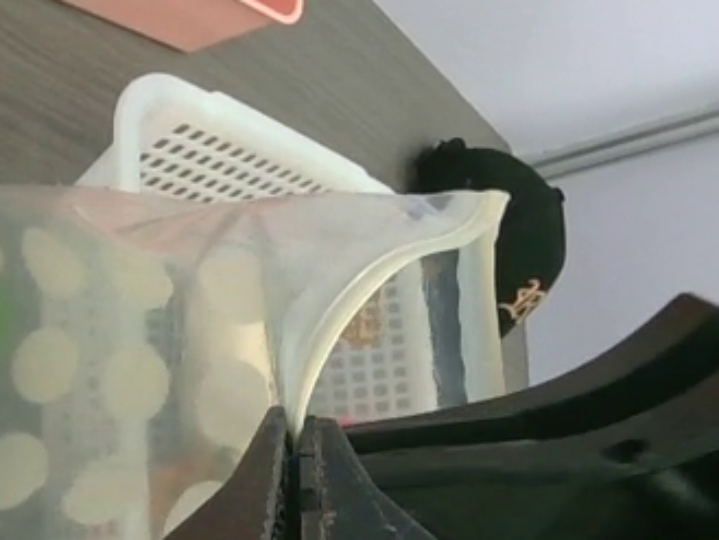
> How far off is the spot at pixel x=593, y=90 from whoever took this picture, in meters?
I'd estimate 1.013 m.
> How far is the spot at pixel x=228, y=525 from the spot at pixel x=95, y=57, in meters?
Around 0.468 m, point to point.
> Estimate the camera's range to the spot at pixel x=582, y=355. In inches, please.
40.3 in from the camera.
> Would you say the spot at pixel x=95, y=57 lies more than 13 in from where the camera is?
Yes
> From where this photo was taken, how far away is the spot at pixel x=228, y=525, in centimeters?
It's roughly 8.8 cm from the lens.
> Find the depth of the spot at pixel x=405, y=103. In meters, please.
Looks like 0.880 m.
